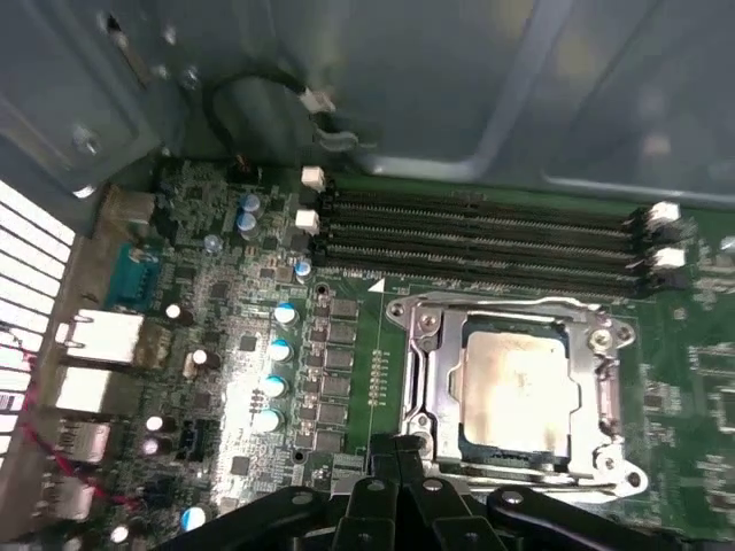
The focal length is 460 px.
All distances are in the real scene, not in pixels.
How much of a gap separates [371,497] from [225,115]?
0.147m

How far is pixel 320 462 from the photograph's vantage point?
0.170m

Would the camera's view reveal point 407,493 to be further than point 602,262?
No

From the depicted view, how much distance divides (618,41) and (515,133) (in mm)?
49

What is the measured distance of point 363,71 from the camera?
0.156 meters

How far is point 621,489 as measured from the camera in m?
0.167

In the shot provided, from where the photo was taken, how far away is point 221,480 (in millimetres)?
168

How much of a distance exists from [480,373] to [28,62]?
6.58 inches

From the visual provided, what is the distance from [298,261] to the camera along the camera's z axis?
7.36 inches

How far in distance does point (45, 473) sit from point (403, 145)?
0.180 m

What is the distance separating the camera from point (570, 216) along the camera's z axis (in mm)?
201

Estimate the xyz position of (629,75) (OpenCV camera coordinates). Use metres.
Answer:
(0.084, -0.065, 0.142)

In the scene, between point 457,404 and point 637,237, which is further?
point 637,237

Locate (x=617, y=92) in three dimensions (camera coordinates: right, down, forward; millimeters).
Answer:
(84, -62, 149)

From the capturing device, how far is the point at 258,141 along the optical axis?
195 millimetres

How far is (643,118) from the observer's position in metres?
0.160

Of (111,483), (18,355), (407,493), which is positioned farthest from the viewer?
(111,483)
